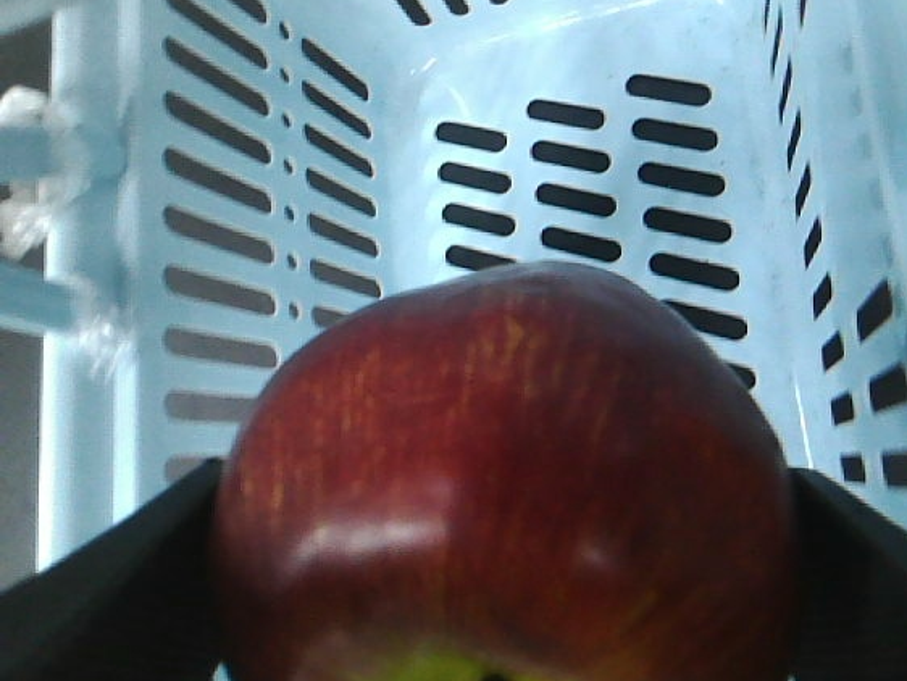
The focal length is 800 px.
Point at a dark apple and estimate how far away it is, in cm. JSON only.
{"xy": [504, 510], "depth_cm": 8.0}
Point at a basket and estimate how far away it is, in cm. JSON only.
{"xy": [310, 139], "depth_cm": 26.9}
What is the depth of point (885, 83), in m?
0.149
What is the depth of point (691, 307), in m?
0.272
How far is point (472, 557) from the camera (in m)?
0.079
